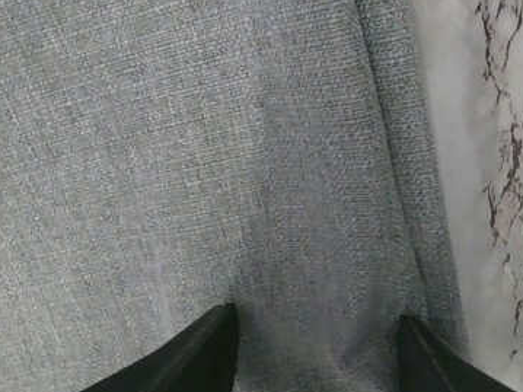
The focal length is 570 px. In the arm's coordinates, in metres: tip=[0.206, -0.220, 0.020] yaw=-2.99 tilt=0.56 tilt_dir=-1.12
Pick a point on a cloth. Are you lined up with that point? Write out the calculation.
Cloth: at (147, 111)
Going straight down, the gripper lands at: (313, 329)
Offset right in the picture ≈ -0.041 m
Offset up in the picture ≈ 0.055 m
Picture right, in the arm's axes = (cos(yaw), sin(yaw)) = (cos(-2.99), sin(-2.99)) = (-0.989, -0.151)
Picture up, in the arm's axes = (-sin(yaw), cos(yaw)) = (0.151, -0.989)
Move = offset right * picture right + offset up * picture up = -0.041 * (-0.989, -0.151) + 0.055 * (0.151, -0.989) = (0.049, -0.048) m
Target = tip + move = (0.206, -0.220) + (0.049, -0.048) = (0.255, -0.268) m
Length of the move = sqrt(0.049^2 + (-0.048)^2) = 0.069 m
Lined up (within 0.02 m)? 0.069 >= 0.02, so no
